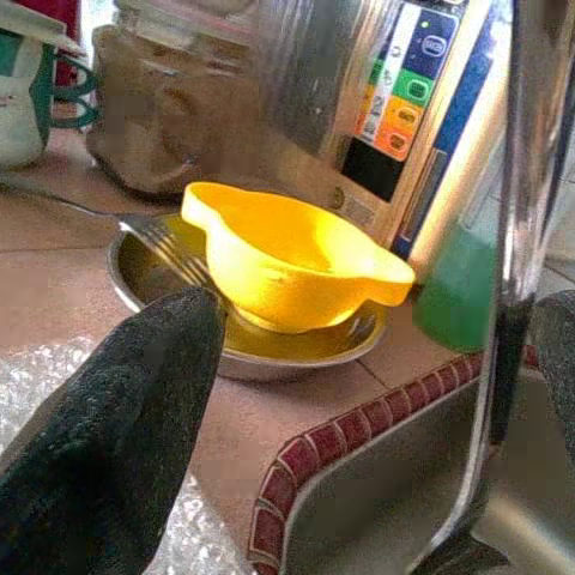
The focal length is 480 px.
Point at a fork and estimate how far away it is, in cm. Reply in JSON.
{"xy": [147, 228], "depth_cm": 28.3}
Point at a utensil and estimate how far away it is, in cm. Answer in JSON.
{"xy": [256, 362], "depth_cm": 22.1}
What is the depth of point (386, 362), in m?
0.303
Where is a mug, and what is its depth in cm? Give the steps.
Location: (4, 90)
Edges: (24, 36), (24, 164)
Apparent size = 164 - 36 = 128 px
Physical size ~ 8.8 cm
Depth = focal length * physical size / apparent size = 480 * 8.8 / 128 = 33.0 cm
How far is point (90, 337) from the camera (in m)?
0.237
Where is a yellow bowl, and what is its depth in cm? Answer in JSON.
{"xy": [296, 268], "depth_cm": 24.2}
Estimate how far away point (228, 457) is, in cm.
20.4
